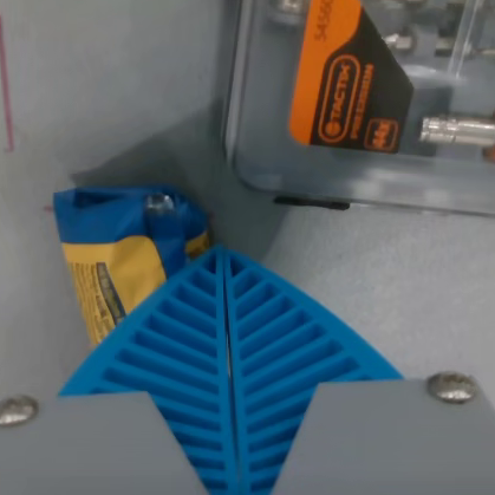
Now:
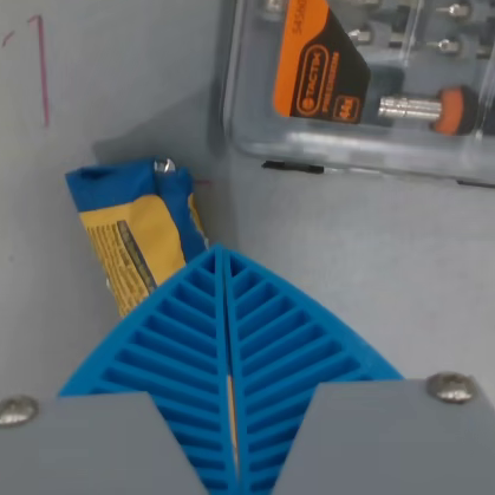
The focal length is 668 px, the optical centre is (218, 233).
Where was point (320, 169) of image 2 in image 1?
[345, 205]
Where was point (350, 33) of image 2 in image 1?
[387, 39]
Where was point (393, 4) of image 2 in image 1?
[442, 1]
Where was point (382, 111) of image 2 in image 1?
[424, 136]
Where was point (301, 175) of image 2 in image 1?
[322, 211]
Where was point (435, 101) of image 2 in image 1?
[491, 122]
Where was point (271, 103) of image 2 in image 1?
[286, 127]
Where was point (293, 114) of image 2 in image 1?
[314, 141]
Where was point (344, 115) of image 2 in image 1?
[378, 142]
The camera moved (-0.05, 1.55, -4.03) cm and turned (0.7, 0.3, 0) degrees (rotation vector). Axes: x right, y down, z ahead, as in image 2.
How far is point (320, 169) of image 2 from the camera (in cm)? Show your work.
In image 1: (345, 205)
Lens distortion: small
Corrected for the turn = (345, 205) rotated by (-0.7, -0.3, 0) degrees = (341, 213)
Parallax in y = 213 − 169 = 44 px
Pixels from centre = 213 − 233 = -20 px
Depth = (focal length × move down − pixels from centre × move ahead) ÷ parallax = (668 × 1.55 − (-20) × (-4.03)) ÷ 44 = (1035.4 − 80.6) ÷ 44 = 954.8 ÷ 44 = 21.7 cm
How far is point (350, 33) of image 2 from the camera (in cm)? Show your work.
In image 1: (387, 39)
Lens distortion: small
Corrected for the turn = (387, 39) rotated by (-0.7, -0.3, 0) degrees = (383, 48)
Parallax in x = 383 − 350 = 33 px
Pixels from centre = 383 − 218 = 165 px
Depth = (focal length × move right − pixels from centre × move ahead) ÷ parallax = (668 × (-0.05) − 165 × (-4.03)) ÷ 33 = (-33.4 − (-664.95)) ÷ 33 = 631.55 ÷ 33 = 19.1 cm
